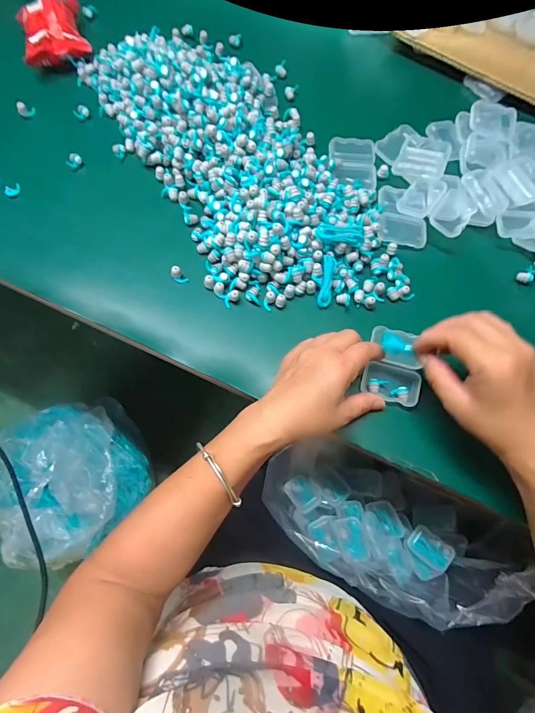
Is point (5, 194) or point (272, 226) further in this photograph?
point (5, 194)

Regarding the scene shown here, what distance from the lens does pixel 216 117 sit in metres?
0.41

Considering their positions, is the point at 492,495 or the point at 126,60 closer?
the point at 492,495

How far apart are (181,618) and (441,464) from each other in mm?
292

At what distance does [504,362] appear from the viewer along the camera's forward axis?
0.25 metres

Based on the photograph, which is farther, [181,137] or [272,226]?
[181,137]

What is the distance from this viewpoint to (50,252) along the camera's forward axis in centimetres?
40.3

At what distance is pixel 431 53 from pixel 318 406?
537mm

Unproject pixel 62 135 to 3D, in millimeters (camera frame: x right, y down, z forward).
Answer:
(-257, -272, 465)

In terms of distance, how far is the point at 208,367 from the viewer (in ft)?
1.16

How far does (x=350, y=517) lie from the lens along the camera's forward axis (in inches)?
17.81

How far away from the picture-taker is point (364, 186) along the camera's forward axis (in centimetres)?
43.4

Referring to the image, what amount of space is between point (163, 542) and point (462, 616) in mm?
366

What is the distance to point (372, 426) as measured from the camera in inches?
13.39

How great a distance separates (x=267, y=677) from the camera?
0.21 m

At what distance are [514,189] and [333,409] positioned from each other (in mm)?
335

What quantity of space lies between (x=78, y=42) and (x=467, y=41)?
50.2cm

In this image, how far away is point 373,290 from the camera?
39.1cm

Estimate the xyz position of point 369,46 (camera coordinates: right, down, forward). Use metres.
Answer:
(0.148, -0.447, 0.572)

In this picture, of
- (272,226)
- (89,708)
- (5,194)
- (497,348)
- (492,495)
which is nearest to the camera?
(89,708)

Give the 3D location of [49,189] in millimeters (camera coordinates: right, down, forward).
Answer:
(-261, -195, 436)

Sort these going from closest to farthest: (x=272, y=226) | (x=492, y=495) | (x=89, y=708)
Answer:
1. (x=89, y=708)
2. (x=492, y=495)
3. (x=272, y=226)

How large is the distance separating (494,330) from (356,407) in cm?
12.1
